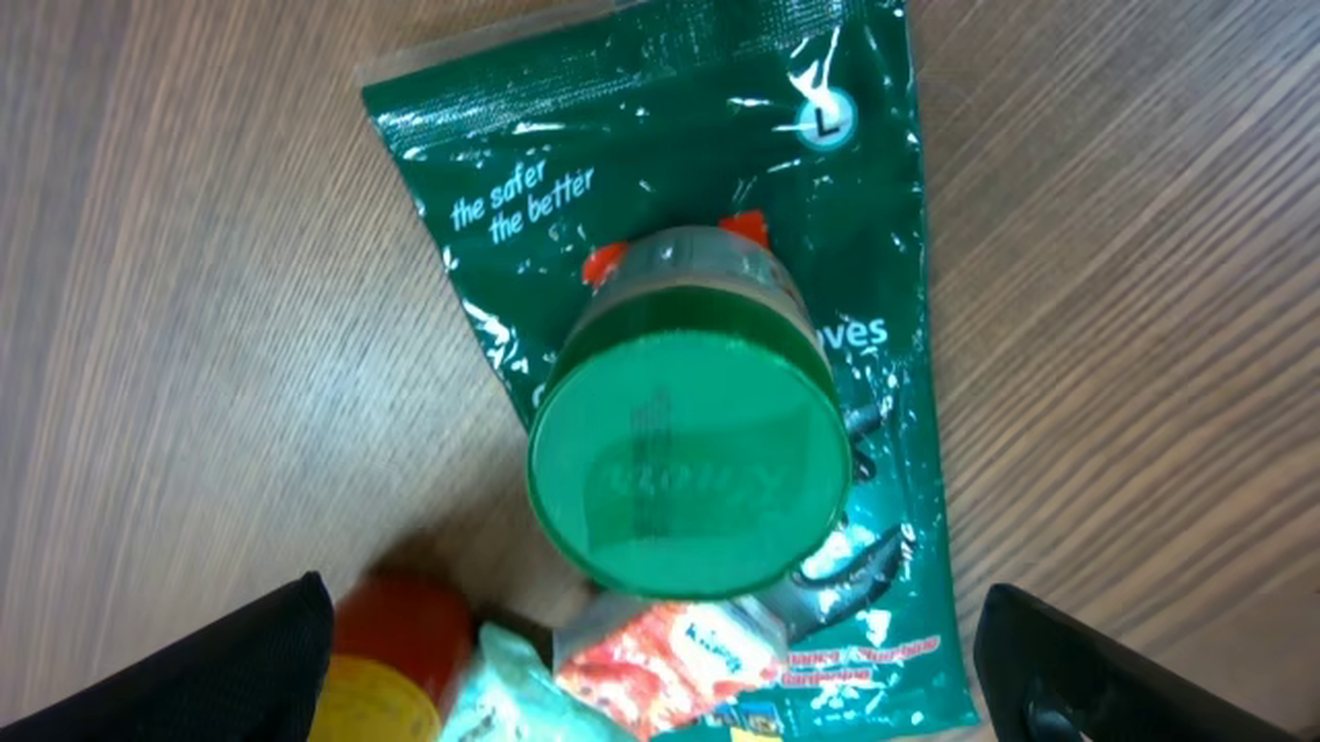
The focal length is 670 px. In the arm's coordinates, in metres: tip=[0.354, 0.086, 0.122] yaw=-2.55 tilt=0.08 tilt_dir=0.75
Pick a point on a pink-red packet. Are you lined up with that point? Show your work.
Pink-red packet: at (702, 664)
Going straight down, the gripper lands at: (671, 458)
Error right in the picture ≈ 0.008 m
Error up in the picture ≈ -0.120 m
Picture right, in the arm's axes = (cos(yaw), sin(yaw)) = (cos(-2.55), sin(-2.55)) = (-0.830, -0.558)
Picture up, in the arm's axes = (-sin(yaw), cos(yaw)) = (0.558, -0.830)
Move = error right · picture right + error up · picture up = 0.008 · (-0.830, -0.558) + (-0.120) · (0.558, -0.830) = (-0.074, 0.095) m
Target = tip + move = (0.354, 0.086) + (-0.074, 0.095) = (0.280, 0.181) m
Length of the move = √((-0.074)² + 0.095²) = 0.120 m
Lined up (within 0.02 m)? 0.120 ≥ 0.02, so no
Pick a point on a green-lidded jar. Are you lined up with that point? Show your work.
Green-lidded jar: at (687, 454)
Going straight down, the gripper lands at: (671, 458)
Error right in the picture ≈ 0.003 m
Error up in the picture ≈ 0.001 m
Picture right, in the arm's axes = (cos(yaw), sin(yaw)) = (cos(-2.55), sin(-2.55)) = (-0.830, -0.558)
Picture up, in the arm's axes = (-sin(yaw), cos(yaw)) = (0.558, -0.830)
Move = error right · picture right + error up · picture up = 0.003 · (-0.830, -0.558) + 0.001 · (0.558, -0.830) = (-0.002, -0.003) m
Target = tip + move = (0.354, 0.086) + (-0.002, -0.003) = (0.352, 0.083) m
Length of the move = √((-0.002)² + (-0.003)²) = 0.004 m
Lined up (within 0.02 m)? 0.004 < 0.02, so yes
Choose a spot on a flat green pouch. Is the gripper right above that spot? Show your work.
Flat green pouch: at (867, 227)
Going straight down, the gripper lands at: (671, 458)
Error right in the picture ≈ 0.050 m
Error up in the picture ≈ 0.028 m
Picture right, in the arm's axes = (cos(yaw), sin(yaw)) = (cos(-2.55), sin(-2.55)) = (-0.830, -0.558)
Picture up, in the arm's axes = (-sin(yaw), cos(yaw)) = (0.558, -0.830)
Move = error right · picture right + error up · picture up = 0.050 · (-0.830, -0.558) + 0.028 · (0.558, -0.830) = (-0.026, -0.051) m
Target = tip + move = (0.354, 0.086) + (-0.026, -0.051) = (0.328, 0.035) m
Length of the move = √((-0.026)² + (-0.051)²) = 0.057 m
Lined up (within 0.02 m)? 0.057 ≥ 0.02, so no
